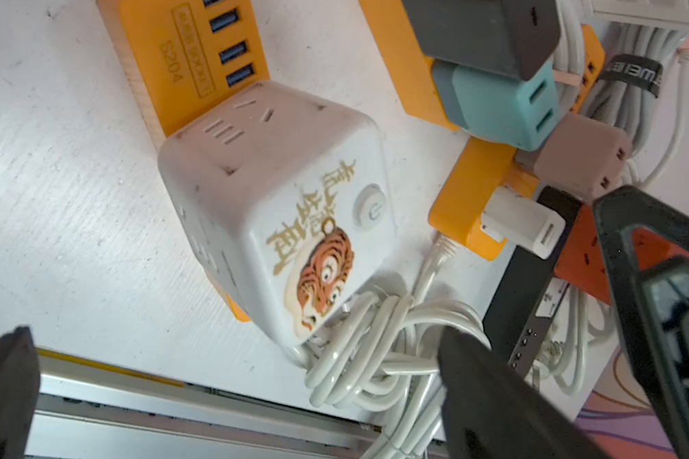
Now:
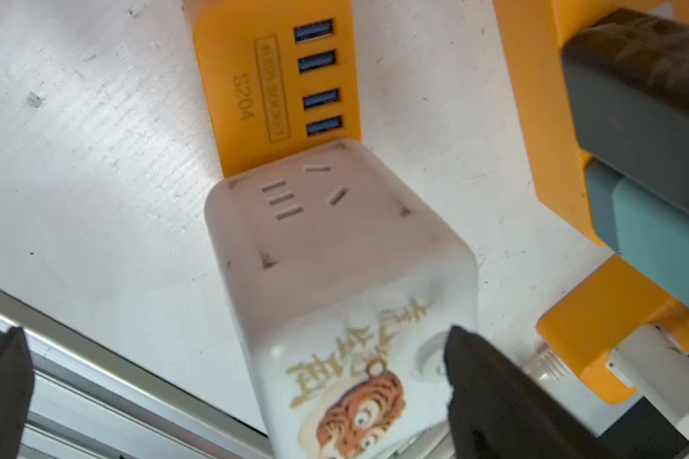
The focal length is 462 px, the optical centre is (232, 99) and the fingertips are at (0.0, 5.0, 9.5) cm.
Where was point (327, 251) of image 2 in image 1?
[272, 147]
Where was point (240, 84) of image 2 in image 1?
[167, 51]
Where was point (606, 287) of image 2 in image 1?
[467, 168]
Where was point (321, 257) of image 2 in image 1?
[269, 153]
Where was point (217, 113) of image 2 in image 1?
[151, 81]
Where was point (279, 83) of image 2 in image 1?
[198, 44]
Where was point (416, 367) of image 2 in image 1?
[355, 218]
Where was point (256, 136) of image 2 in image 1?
[187, 94]
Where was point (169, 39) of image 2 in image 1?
[89, 33]
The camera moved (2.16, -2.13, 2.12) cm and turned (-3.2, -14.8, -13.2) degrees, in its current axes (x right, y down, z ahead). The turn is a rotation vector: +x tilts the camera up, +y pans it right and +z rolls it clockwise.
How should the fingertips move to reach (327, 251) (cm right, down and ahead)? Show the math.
Same point in image 1: (272, 147)
Lens distortion: small
Without the rotation = (272, 147) rotated by (3.2, 14.8, 13.2) degrees = (386, 146)
Parallax in y = 146 − 251 = -105 px
Pixels from centre = 146 − 99 = 47 px
Depth = (focal length × move down − pixels from centre × move ahead) ÷ parallax = (462 × (-2.13) − 47 × 2.12) ÷ (-105) = (-984.06 − 99.64) ÷ (-105) = -1083.7 ÷ (-105) = 10.3 cm
Right of the camera ≈ 2.1 cm
Down from the camera ≈ 3.2 cm
Offset = (right, down, depth) − fingertips = (2.1, 3.2, 10.3) − (0.0, 5.0, 9.5) = (2.1, -1.8, 0.8) cm
Between the fingers? no
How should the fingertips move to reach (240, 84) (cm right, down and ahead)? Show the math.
Same point in image 1: (167, 51)
Lens distortion: small
Without the rotation = (167, 51) rotated by (3.2, 14.8, 13.2) degrees = (302, 25)
Parallax in x = 302 − 240 = 62 px
Pixels from centre = 302 − 232 = 70 px
Depth = (focal length × move right − pixels from centre × move ahead) ÷ parallax = (462 × 2.16 − 70 × 2.12) ÷ 62 = (997.92 − 148.4) ÷ 62 = 849.52 ÷ 62 = 13.7 cm
Right of the camera = (x − centre x) × depth ÷ focal length = (240 − 232) × 13.7 ÷ 462 = 0.2 cm
Down from the camera = (y − centre y) × depth ÷ focal length = (84 − 99) × 13.7 ÷ 462 = -0.4 cm
Offset = (right, down, depth) − fingertips = (0.2, -0.4, 13.7) − (0.0, 5.0, 9.5) = (0.2, -5.4, 4.2) cm
Between the fingers? no
